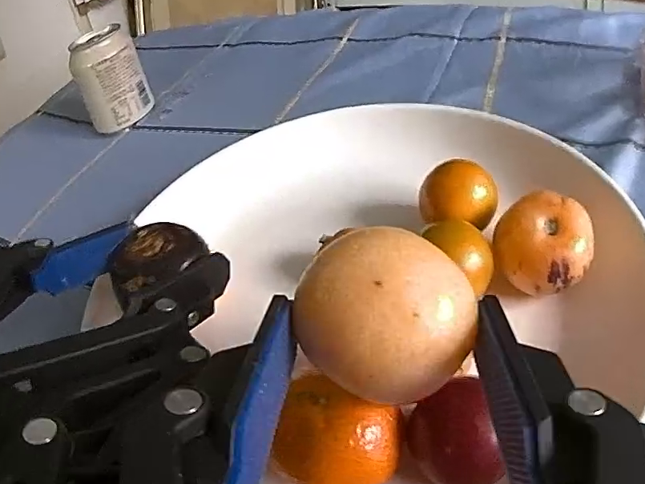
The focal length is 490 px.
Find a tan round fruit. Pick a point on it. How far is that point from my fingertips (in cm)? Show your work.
Where the fingertips would meet: pixel (387, 322), depth ≈ 12.9 cm
Tan round fruit: pixel (383, 308), depth ≈ 10.1 cm
Ahead = object depth − fingertip depth = 10.1 − 12.9 = -2.8 cm
Right of the fingertips ≈ -0.1 cm
Down from the fingertips ≈ -1.1 cm
Distance = √(ahead² + right² + down²) = √((-2.8)² + (-0.1)² + (-1.1)²) = 3.0 cm
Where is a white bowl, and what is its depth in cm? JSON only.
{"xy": [308, 178], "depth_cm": 28.8}
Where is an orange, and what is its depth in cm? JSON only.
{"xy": [334, 442], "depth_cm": 13.2}
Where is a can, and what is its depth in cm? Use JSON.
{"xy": [107, 73], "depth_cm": 37.4}
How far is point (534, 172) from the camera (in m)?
0.25
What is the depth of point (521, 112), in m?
0.34
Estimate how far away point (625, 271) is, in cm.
19.1
